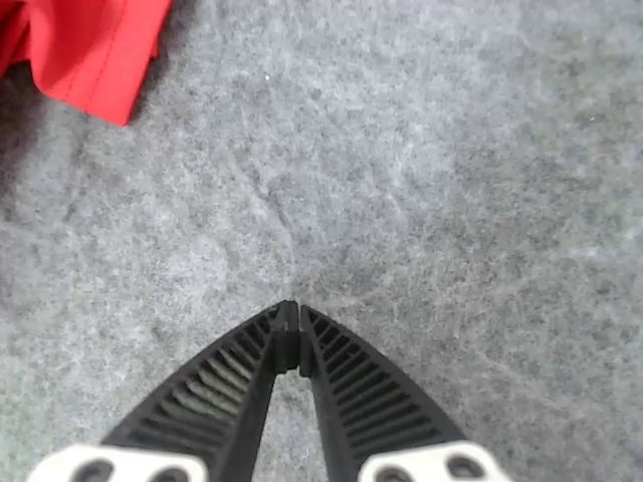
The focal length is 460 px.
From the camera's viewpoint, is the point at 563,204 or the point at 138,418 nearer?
the point at 138,418

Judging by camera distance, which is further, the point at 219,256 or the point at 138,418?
the point at 219,256

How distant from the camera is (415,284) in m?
0.139

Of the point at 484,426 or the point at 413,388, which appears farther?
the point at 484,426

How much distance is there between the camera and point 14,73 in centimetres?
16.8

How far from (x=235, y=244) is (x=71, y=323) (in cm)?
6.3

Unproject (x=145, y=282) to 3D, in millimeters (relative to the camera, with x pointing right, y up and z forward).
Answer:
(-58, -15, 153)

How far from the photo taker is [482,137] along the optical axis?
0.139 m

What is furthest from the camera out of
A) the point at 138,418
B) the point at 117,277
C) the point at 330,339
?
the point at 117,277

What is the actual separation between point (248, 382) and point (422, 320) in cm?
6.1

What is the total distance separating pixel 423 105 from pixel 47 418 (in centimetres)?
16.1

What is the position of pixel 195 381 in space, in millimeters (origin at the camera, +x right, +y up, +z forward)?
(-26, -30, 97)

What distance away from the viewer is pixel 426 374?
0.448 feet

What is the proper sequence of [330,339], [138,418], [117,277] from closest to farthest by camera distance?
[138,418]
[330,339]
[117,277]

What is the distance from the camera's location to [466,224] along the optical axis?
138 mm

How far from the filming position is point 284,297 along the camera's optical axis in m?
0.145

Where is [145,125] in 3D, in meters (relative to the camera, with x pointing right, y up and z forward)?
(-0.059, 0.039, 0.157)

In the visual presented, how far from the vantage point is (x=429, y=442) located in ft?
0.269

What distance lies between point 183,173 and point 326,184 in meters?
0.049

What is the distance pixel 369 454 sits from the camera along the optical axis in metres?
0.080

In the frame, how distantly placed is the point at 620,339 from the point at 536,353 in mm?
23

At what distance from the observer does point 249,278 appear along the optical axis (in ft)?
0.483

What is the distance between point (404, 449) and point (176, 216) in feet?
0.346
